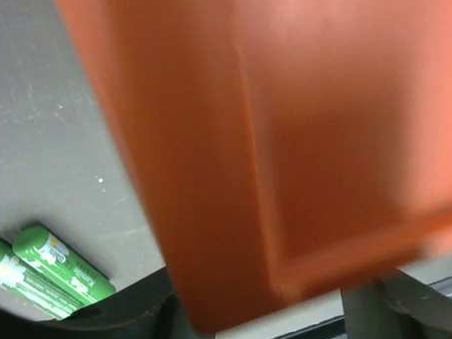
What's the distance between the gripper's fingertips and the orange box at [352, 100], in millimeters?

100 mm

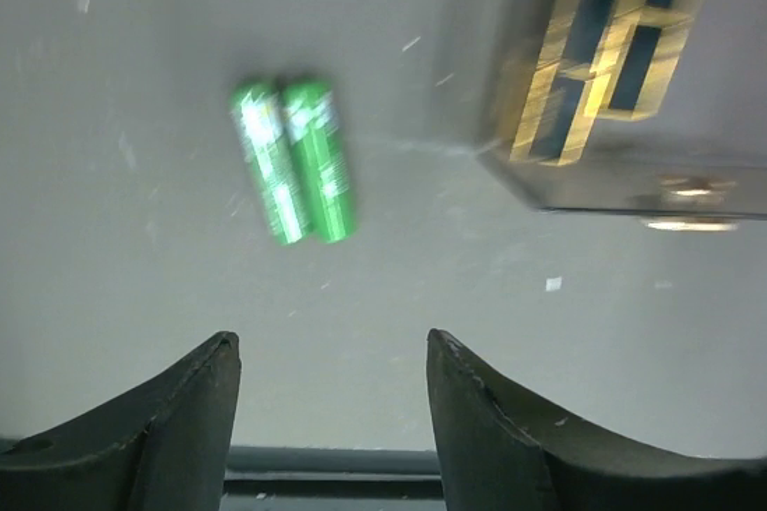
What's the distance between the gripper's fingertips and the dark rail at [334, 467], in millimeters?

210 mm

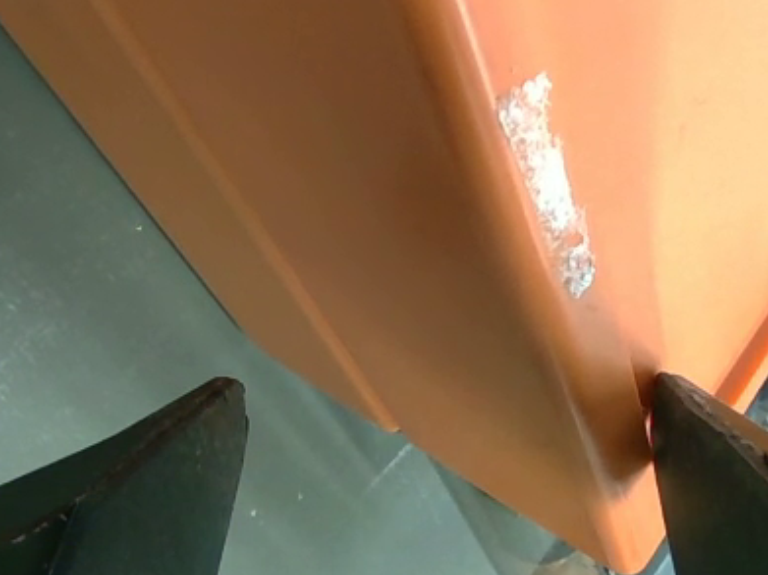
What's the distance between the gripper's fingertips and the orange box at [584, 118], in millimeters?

72 mm

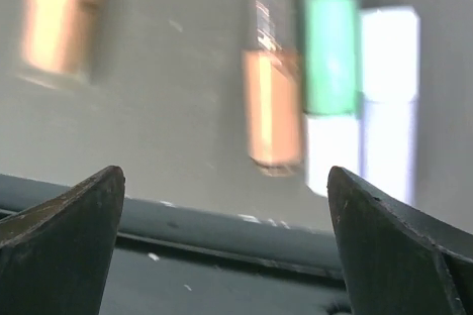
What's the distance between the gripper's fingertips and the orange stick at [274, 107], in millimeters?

82 mm

